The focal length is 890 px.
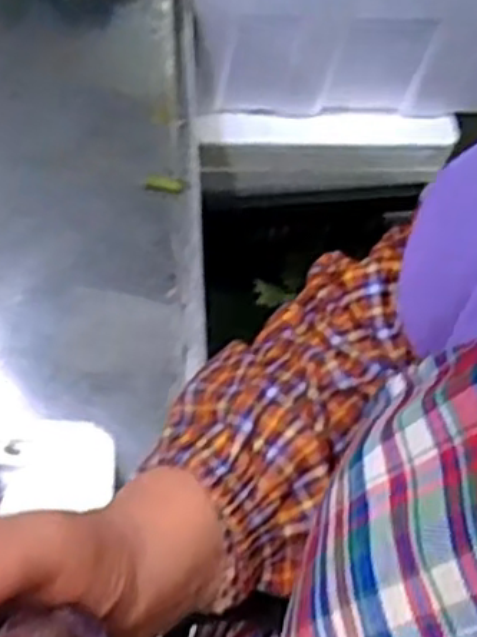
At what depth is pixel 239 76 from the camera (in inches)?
32.19

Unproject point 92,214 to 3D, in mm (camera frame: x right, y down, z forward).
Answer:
(-103, -73, 615)

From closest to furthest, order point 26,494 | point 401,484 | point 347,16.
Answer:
point 401,484
point 26,494
point 347,16

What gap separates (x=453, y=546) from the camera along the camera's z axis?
235 mm

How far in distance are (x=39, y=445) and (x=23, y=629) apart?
264mm

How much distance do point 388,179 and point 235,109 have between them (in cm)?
17.1

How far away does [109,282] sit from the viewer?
590 mm

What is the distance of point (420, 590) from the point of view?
0.24m

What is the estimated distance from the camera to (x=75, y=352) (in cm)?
56.5

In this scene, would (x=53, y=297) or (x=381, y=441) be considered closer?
(x=381, y=441)

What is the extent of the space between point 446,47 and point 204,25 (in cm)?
21.3

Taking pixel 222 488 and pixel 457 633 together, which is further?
pixel 222 488

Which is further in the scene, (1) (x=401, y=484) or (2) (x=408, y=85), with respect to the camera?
(2) (x=408, y=85)

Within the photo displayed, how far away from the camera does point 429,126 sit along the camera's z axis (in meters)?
0.87

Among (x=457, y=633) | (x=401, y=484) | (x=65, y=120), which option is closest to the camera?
(x=457, y=633)

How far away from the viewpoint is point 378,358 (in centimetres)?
38.6

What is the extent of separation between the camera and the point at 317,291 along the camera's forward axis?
410 millimetres

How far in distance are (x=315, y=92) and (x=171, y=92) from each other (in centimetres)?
21.9

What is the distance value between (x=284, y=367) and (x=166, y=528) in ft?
0.31

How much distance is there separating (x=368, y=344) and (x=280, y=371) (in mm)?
39

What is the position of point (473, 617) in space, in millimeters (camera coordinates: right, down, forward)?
(58, 75, 229)

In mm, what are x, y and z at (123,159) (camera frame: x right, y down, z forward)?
(-83, -114, 637)

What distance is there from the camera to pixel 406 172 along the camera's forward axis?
906 mm
